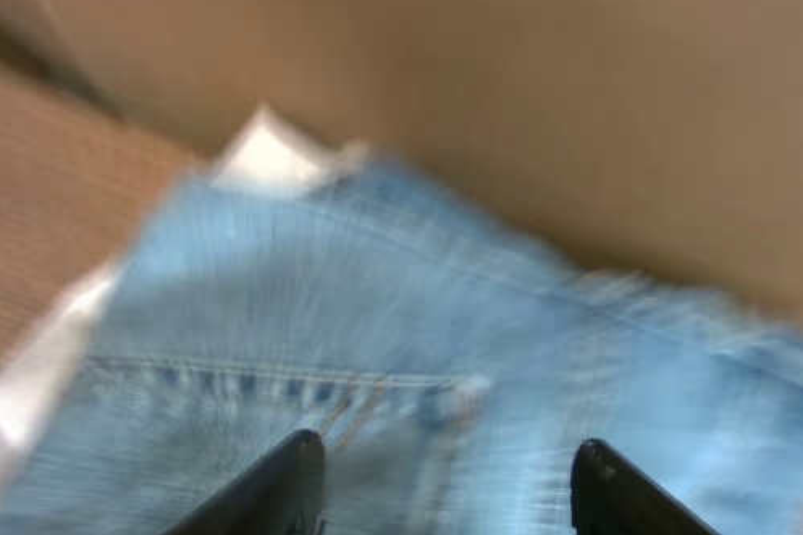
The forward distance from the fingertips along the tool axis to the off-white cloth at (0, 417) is 0.060 meters.
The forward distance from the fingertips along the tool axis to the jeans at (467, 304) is 0.071 meters.
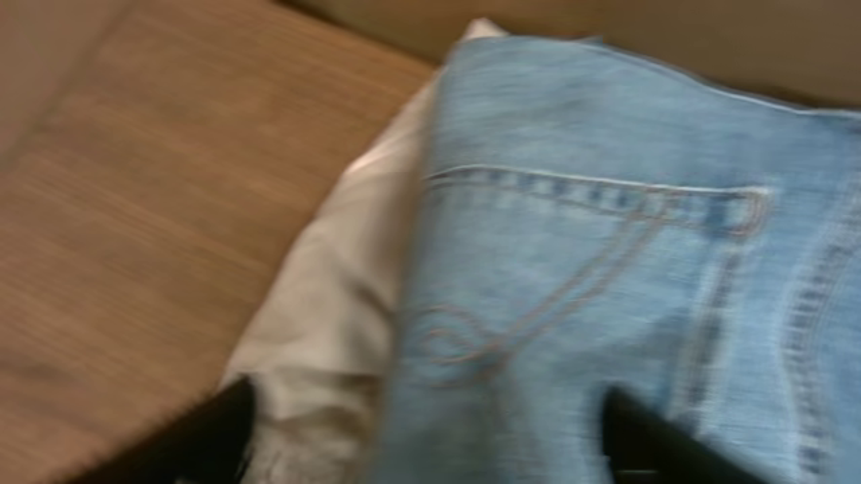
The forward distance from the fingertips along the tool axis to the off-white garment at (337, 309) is 0.088 meters.
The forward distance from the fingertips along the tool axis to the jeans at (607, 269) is 0.068 meters.
